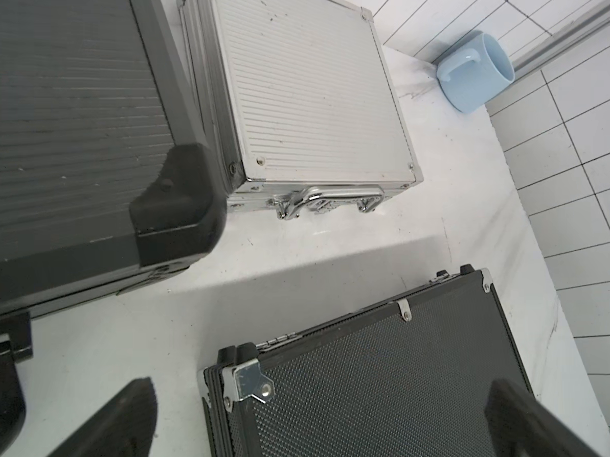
depth check: the spot at pixel (x=231, y=97) beyond the spot at pixel (x=143, y=17)?
yes
Out of the spot at pixel (x=375, y=139) and the spot at pixel (x=204, y=98), which one is the farther away?
spot at pixel (x=375, y=139)
what depth is the spot at pixel (x=472, y=322) at
Report lengths in mm.
335
Where along the depth axis is the spot at pixel (x=385, y=177), counting from the camera? Report lengths in mm.
319
What's the range from the camera to the spot at pixel (x=530, y=170)? Report lengths in mm.
658
